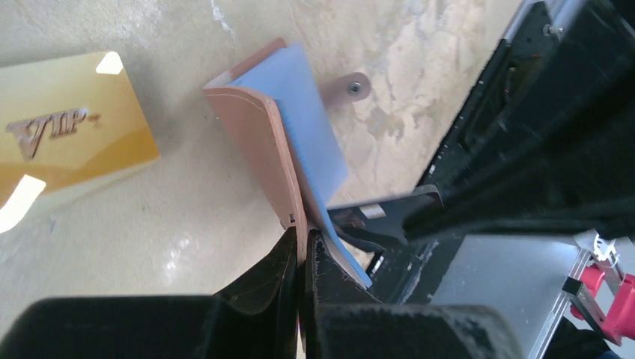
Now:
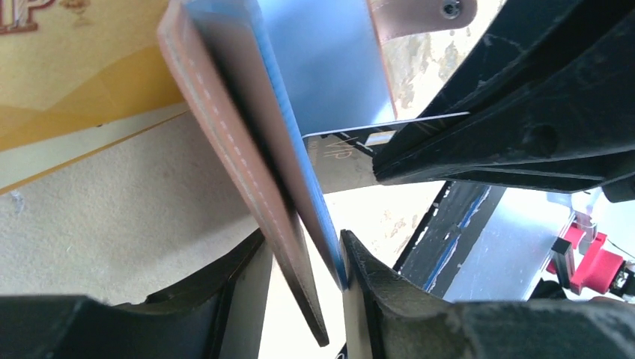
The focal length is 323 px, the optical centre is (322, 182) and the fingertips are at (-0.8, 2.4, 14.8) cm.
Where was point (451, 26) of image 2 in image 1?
[359, 98]
